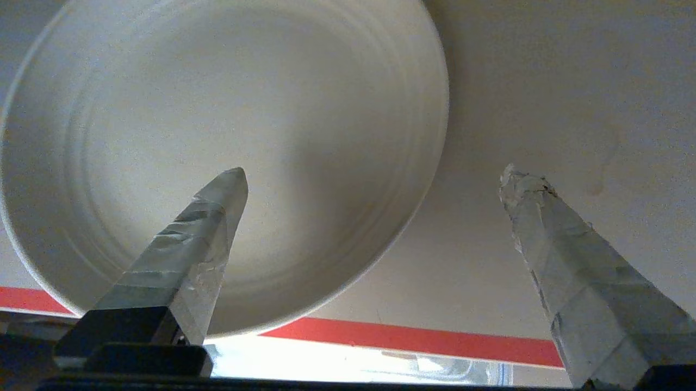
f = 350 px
Q1. What's the range from the camera to pixel (585, 49)? Tell me briefly.
A1. Looks like 0.169 m.

Q2. Please report the distance between the lens and the cabinet shelf at pixel (424, 337). Tell me briefly.
A2. Maybe 0.144 m.

Q3. Quick one: depth of pixel (356, 358)? Answer in a sentence.
A3. It's about 0.146 m away.

Q4. What's the range from the camera to the dish at pixel (229, 108)? Tell me briefly.
A4. Close to 0.180 m.

Q5. Work out how far pixel (565, 56) is from the camera's viewpoint. Tell me briefly.
A5. Close to 0.170 m.

Q6. I'd like the distance from the camera to pixel (298, 282). Tell me briefly.
A6. Close to 0.151 m.

Q7. Is the gap between the camera and pixel (468, 145) smaller than 0.07 m?
A7. no

Q8. Could you estimate how far pixel (293, 370) is from the camera? Answer in a sentence.
A8. Its depth is about 0.149 m.

